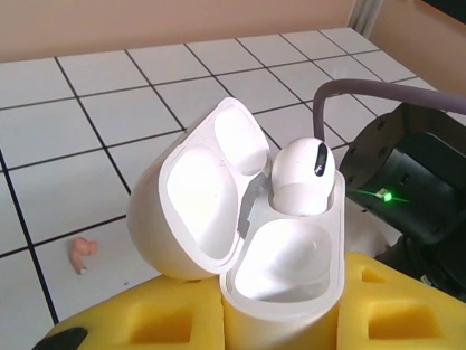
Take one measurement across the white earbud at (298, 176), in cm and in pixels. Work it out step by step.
Real size ~ 1.5 cm
Opposite edges: (272, 176), (334, 176)
Size in the image = 334 - 272 = 62 px
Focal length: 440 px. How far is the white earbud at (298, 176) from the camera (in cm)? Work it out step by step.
Depth = focal length * real size / size in the image = 440 * 1.5 / 62 = 10.6 cm
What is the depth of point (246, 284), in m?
0.076
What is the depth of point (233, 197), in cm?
9.1
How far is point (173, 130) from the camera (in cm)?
54.8
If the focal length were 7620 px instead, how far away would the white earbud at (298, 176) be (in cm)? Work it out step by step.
Depth = focal length * real size / size in the image = 7620 * 1.5 / 62 = 184.4 cm
